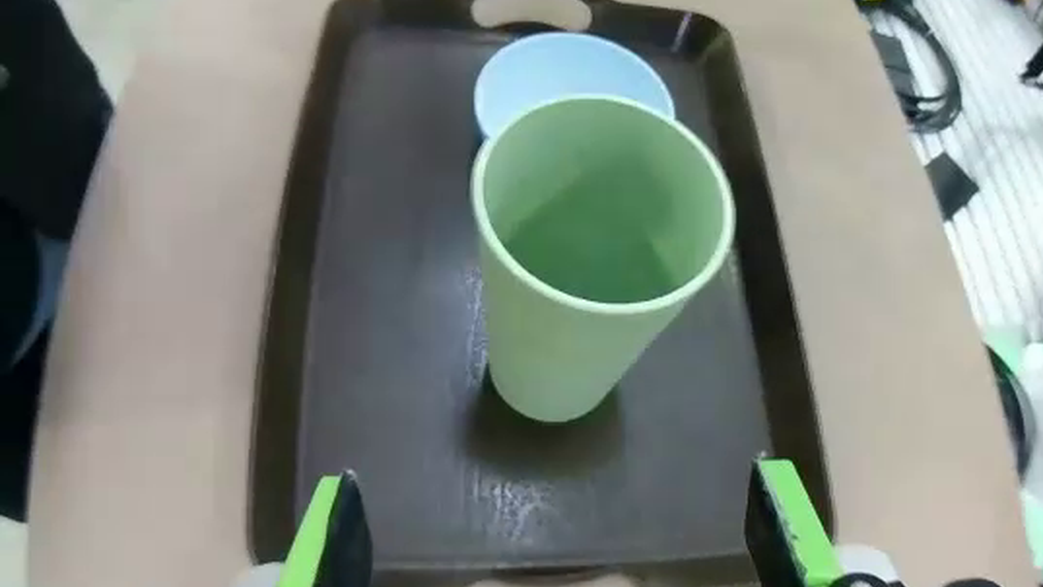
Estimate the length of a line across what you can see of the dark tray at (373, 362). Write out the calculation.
Real size ≈ 28.6 cm
Opposite edges: (269, 299), (791, 299)
Size in the image = 791 − 269 = 522 px
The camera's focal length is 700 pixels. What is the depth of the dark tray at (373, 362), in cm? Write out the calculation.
Distance = focal length × real size ÷ size in the image = 700 × 28.6 ÷ 522 = 38.4 cm
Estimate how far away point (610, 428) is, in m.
0.363
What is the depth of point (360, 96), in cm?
43.0
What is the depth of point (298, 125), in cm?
38.1
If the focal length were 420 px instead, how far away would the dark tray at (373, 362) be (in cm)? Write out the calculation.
Distance = focal length × real size ÷ size in the image = 420 × 28.6 ÷ 522 = 23.0 cm
